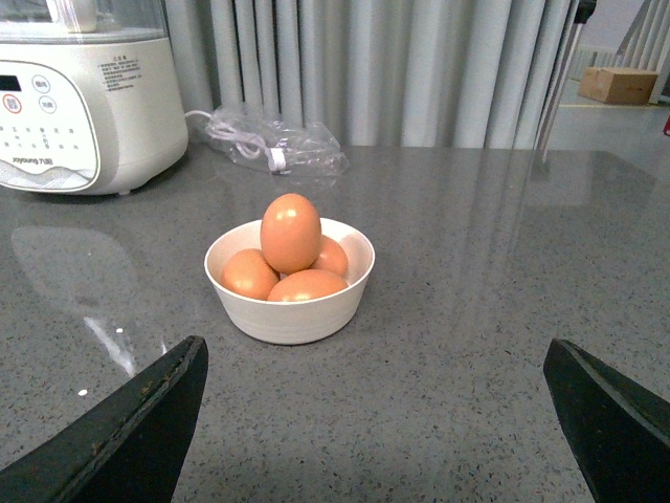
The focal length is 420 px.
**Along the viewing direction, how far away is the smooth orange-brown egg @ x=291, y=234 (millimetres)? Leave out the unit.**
276

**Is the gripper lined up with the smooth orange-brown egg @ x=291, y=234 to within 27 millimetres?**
no

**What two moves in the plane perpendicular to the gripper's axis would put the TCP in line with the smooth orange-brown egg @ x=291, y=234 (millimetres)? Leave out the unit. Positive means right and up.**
-38, -56

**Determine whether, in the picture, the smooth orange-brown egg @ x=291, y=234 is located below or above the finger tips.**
above

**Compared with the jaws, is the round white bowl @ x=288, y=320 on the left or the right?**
left

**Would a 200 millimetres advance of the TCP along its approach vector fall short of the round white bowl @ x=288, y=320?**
no

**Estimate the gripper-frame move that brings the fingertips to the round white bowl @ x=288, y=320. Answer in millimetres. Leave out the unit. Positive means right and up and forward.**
-38, -93, 127

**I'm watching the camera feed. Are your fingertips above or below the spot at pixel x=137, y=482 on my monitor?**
above

